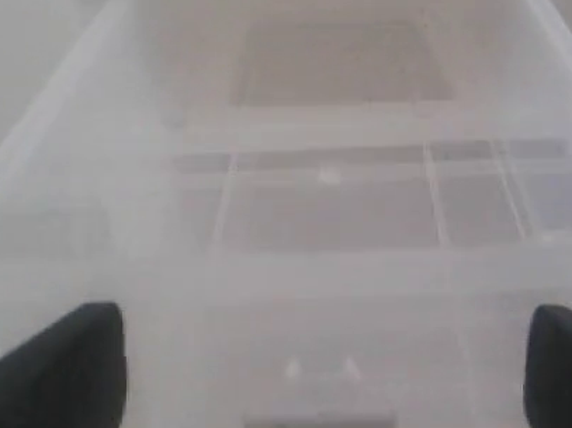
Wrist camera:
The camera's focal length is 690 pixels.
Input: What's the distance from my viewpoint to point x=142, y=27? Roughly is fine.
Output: About 25 cm.
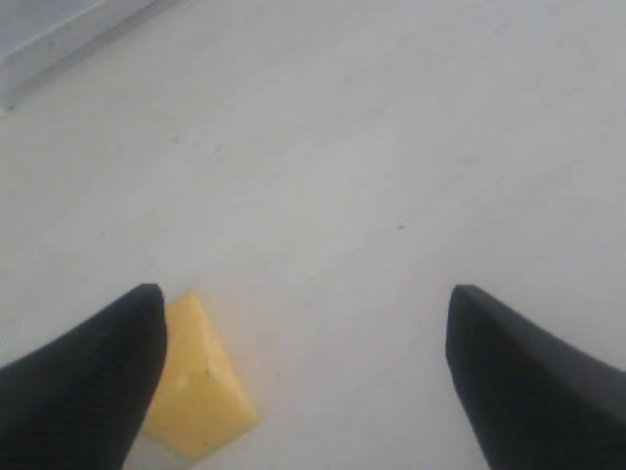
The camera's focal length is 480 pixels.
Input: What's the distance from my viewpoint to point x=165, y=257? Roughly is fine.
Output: About 26 cm.
